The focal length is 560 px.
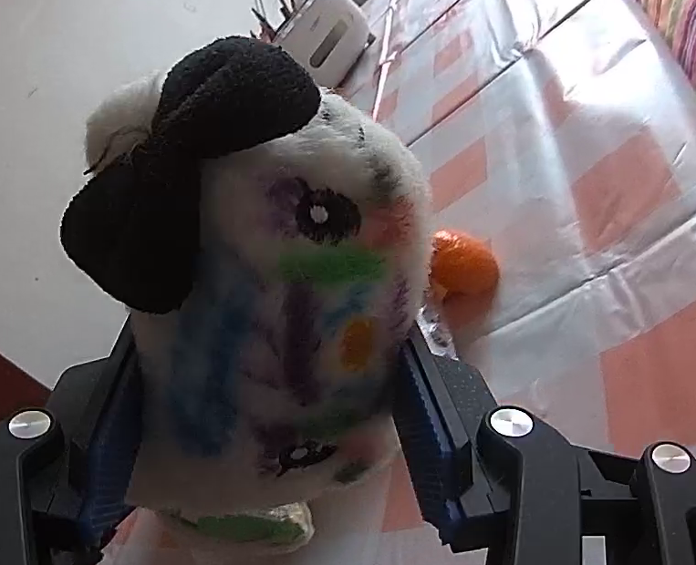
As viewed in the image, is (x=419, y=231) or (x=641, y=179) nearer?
(x=419, y=231)

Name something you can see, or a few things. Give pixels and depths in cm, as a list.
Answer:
- white plush toy (292, 304): 9.5 cm
- orange fruit (465, 263): 29.3 cm

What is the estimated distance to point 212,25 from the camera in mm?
1243

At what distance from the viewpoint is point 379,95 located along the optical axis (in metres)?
0.65

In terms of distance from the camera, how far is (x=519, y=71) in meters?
0.41

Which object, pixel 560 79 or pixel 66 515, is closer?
pixel 66 515

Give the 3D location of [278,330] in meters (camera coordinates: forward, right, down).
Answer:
(0.095, -0.012, 0.008)

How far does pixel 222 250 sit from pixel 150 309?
0.02 metres

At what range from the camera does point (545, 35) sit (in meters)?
0.40

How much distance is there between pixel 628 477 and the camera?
0.258 ft

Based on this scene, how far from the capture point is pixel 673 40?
1.014 feet

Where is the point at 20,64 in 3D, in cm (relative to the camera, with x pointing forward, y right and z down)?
(83.5, -59.2, -38.2)

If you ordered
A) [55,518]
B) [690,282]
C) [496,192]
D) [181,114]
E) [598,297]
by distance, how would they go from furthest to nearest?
1. [496,192]
2. [598,297]
3. [690,282]
4. [181,114]
5. [55,518]

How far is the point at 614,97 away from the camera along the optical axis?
0.29 meters

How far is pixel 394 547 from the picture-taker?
236 mm

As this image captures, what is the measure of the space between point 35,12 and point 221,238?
1120 mm

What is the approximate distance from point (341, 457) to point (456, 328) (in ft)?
0.66

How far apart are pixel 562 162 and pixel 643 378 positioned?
0.16 metres
